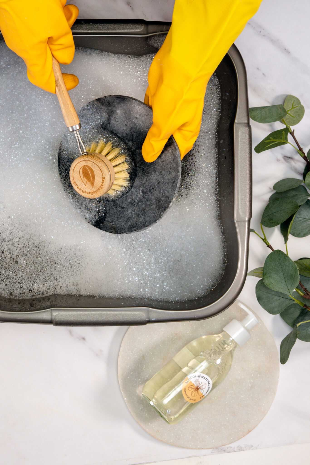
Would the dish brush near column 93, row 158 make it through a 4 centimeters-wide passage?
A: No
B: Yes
A: No

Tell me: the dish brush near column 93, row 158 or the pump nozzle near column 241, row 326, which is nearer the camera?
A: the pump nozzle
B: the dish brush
B: the dish brush

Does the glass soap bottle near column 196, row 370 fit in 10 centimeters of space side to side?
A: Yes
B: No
A: Yes

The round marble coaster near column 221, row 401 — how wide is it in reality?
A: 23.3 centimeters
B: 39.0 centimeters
A: 23.3 centimeters

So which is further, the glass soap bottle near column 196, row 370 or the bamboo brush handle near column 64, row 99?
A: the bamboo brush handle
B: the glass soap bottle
B: the glass soap bottle

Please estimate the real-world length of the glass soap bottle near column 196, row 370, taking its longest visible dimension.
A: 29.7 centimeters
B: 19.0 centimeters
B: 19.0 centimeters

